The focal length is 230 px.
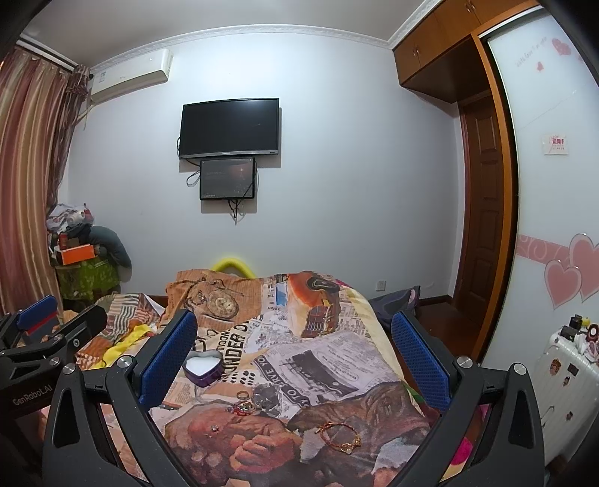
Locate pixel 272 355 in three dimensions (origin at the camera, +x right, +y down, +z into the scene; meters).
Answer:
(-0.044, 0.235, 0.468)

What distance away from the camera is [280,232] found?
5.465ft

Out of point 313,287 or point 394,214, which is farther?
point 394,214

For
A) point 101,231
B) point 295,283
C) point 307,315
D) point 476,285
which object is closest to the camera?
point 307,315

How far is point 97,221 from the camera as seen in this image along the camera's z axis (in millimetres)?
1467

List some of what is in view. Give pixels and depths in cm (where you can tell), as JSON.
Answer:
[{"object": "bracelet", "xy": [340, 434]}, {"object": "white suitcase", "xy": [562, 374]}, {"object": "earring", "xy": [214, 427], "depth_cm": 24.3}]

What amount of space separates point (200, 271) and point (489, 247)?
6.761 ft

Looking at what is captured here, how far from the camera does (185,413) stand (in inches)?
10.65

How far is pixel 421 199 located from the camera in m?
1.719

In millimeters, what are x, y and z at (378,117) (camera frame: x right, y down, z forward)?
(690, -1049, 1552)

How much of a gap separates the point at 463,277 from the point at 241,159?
2.138 metres

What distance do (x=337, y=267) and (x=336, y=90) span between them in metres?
1.407

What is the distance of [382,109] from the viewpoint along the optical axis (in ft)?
5.057

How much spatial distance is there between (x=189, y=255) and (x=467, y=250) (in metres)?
2.370

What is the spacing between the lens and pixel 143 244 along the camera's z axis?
5.142ft

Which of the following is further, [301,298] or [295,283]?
[295,283]

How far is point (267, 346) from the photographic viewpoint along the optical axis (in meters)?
0.532

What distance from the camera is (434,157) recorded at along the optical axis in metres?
1.657
